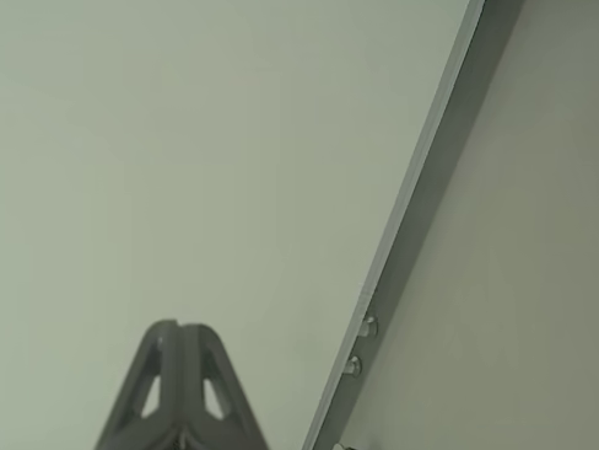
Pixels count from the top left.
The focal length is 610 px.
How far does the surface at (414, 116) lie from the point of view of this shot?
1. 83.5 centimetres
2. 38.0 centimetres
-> 1. 83.5 centimetres
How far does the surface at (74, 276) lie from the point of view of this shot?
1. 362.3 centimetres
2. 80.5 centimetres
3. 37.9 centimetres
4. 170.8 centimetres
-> 2. 80.5 centimetres
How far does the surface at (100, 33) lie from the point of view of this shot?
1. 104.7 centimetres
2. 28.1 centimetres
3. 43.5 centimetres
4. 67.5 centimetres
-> 4. 67.5 centimetres
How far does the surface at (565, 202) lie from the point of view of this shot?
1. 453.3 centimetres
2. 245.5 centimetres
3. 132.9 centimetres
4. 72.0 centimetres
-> 4. 72.0 centimetres
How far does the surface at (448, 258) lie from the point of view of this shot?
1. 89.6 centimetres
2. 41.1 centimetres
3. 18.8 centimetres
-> 1. 89.6 centimetres
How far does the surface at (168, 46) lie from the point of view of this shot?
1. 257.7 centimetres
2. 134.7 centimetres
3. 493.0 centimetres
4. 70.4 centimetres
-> 4. 70.4 centimetres
